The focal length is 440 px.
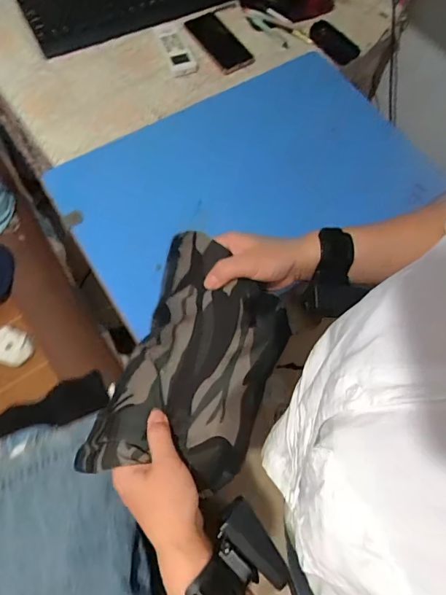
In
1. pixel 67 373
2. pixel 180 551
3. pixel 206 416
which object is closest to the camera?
pixel 180 551

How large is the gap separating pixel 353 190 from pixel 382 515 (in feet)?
3.403

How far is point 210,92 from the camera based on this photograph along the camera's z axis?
35.34 inches

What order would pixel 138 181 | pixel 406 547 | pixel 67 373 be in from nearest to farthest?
1. pixel 406 547
2. pixel 138 181
3. pixel 67 373

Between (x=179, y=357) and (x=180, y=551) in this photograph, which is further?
(x=179, y=357)

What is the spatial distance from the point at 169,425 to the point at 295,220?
0.861 m

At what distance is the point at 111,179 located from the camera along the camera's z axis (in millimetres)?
843

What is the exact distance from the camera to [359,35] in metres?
0.923

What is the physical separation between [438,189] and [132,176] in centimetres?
77.7

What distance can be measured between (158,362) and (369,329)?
213 mm

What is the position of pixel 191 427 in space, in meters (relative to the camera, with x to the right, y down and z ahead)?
(-0.029, 0.118, 0.395)

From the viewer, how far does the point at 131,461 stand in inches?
15.03

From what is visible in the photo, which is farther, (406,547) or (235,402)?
(235,402)

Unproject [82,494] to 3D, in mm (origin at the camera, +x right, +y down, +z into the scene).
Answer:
(-165, 232, 516)

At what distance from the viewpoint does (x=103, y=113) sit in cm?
83.6

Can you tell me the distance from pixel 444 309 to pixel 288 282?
211 millimetres

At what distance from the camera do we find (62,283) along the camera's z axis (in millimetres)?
1184

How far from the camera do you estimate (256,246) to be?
436 mm

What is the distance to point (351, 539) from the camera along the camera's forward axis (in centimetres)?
23.8

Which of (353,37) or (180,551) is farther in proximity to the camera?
(353,37)

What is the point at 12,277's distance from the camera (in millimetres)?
1085

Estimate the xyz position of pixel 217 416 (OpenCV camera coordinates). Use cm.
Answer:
(-0.5, 10.9, 40.0)

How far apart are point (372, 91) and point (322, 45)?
26.9 cm
